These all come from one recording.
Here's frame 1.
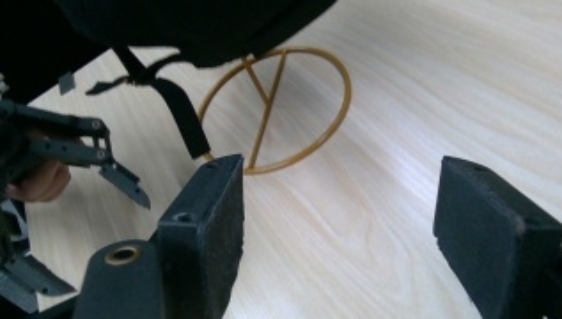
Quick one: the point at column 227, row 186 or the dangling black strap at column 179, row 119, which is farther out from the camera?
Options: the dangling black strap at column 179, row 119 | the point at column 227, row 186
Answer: the dangling black strap at column 179, row 119
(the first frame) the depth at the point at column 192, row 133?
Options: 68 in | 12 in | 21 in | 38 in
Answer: 12 in
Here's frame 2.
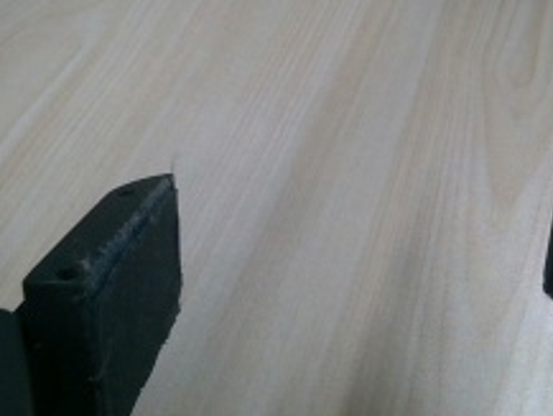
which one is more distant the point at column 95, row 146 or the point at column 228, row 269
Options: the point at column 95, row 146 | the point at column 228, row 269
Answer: the point at column 95, row 146
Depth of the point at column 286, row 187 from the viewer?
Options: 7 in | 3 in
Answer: 7 in
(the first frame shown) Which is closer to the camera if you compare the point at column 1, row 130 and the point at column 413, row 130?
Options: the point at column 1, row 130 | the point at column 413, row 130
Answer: the point at column 1, row 130
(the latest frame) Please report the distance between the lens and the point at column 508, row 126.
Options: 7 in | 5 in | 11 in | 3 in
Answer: 7 in
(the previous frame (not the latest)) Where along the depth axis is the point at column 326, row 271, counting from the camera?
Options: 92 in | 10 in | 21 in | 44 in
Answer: 10 in
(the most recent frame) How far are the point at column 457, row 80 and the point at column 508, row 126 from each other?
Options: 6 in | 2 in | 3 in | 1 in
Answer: 1 in
